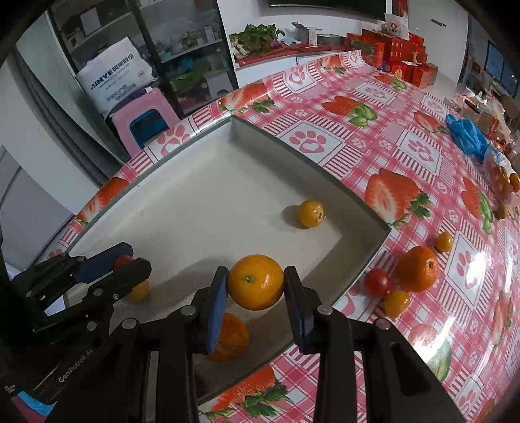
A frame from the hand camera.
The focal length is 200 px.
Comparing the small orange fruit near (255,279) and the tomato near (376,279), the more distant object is the tomato.
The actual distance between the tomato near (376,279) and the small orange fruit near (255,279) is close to 10.0 cm.
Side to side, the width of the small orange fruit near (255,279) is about 3.1 cm.
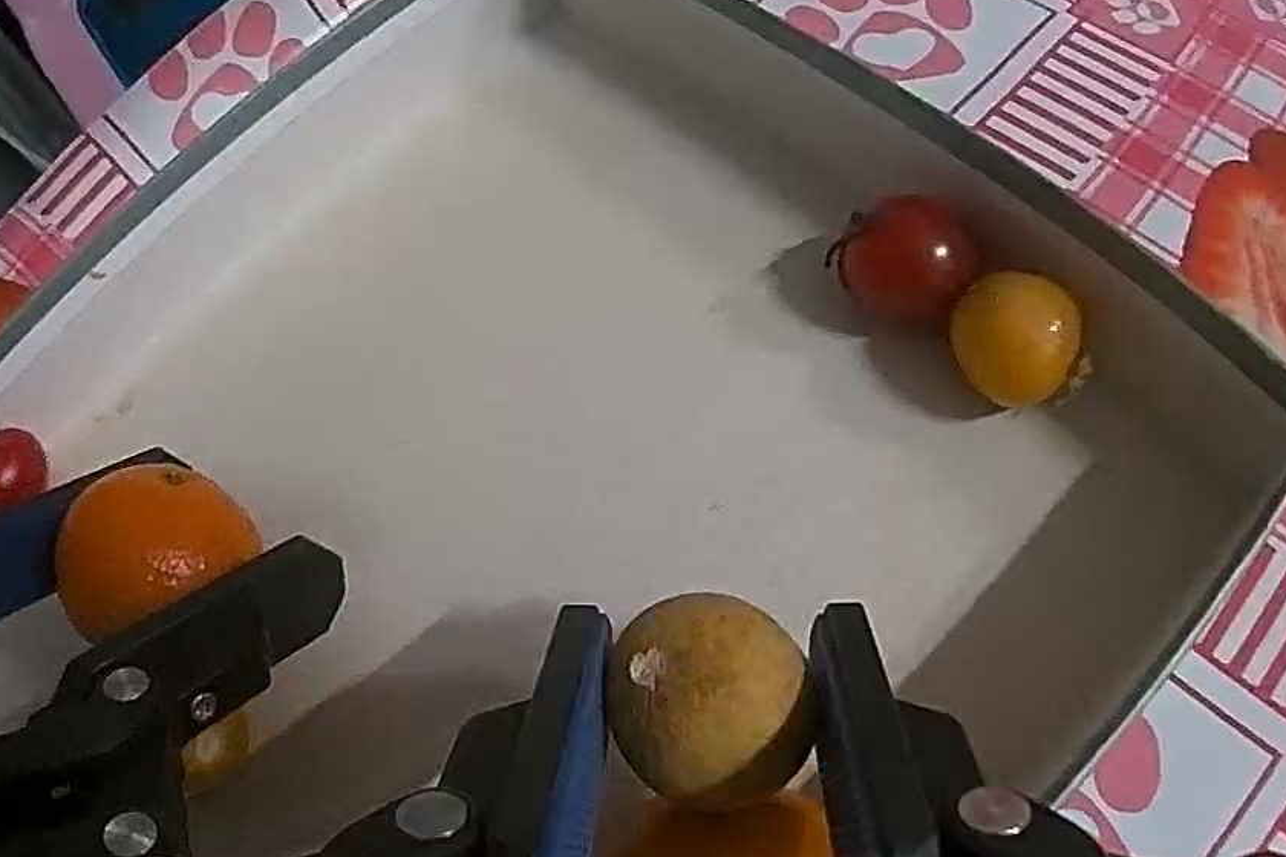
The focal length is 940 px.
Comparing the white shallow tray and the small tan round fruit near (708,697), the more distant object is the white shallow tray.
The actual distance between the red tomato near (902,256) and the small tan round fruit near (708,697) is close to 9.0 cm.
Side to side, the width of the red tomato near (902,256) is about 2.3 cm.
